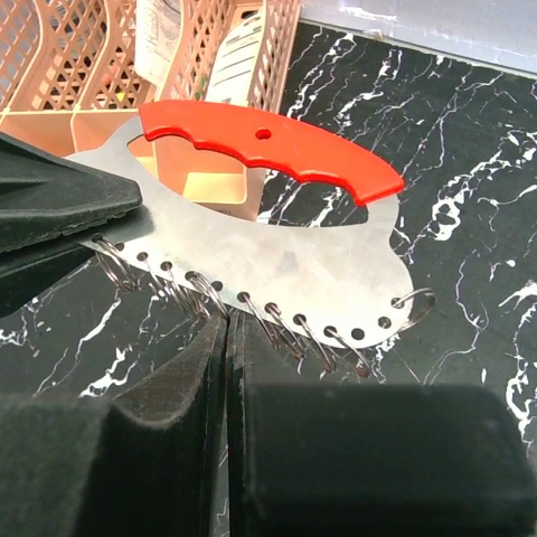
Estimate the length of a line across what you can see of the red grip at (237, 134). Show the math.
Real size ≈ 11.6 cm
Edge pixels: (141, 105), (403, 185)
Size in pixels = sqrt((403 - 141)^2 + (185 - 105)^2) = 274 px
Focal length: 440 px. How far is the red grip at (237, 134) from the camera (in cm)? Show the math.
Distance = focal length * real size / size in pixels = 440 * 11.6 / 274 = 18.6 cm
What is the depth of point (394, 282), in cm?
15.6
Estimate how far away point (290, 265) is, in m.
0.161
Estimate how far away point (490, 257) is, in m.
0.352
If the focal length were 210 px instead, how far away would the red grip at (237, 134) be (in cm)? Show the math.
Distance = focal length * real size / size in pixels = 210 * 11.6 / 274 = 8.9 cm
